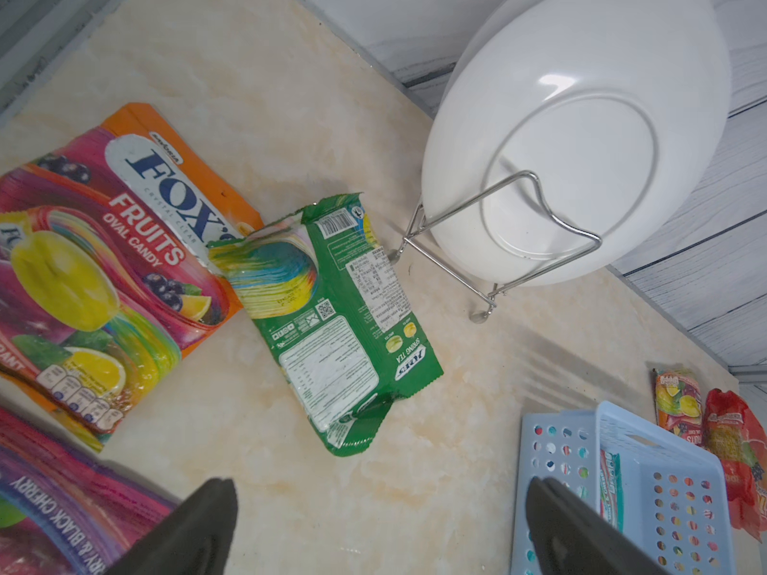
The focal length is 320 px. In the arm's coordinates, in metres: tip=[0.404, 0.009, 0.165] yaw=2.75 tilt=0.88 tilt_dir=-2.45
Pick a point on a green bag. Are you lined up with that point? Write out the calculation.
Green bag: pixel (311, 276)
Spot straight below the gripper: (264, 440)
Offset right in the picture ≈ 0.021 m
Offset up in the picture ≈ 0.107 m
Picture right, in the arm's axes = (cos(yaw), sin(yaw)) = (cos(2.75), sin(2.75)) = (-0.924, 0.382)
Picture up, in the arm's axes = (-sin(yaw), cos(yaw)) = (-0.382, -0.924)
Move = offset right × picture right + offset up × picture up = 0.021 × (-0.924, 0.382) + 0.107 × (-0.382, -0.924) = (-0.060, -0.091) m
New position = tip + move = (0.404, 0.009) + (-0.060, -0.091) = (0.344, -0.082) m
Length of the move = √((-0.060)² + (-0.091)²) = 0.109 m
Lined up (within 0.02 m)? 0.109 ≥ 0.02, so no
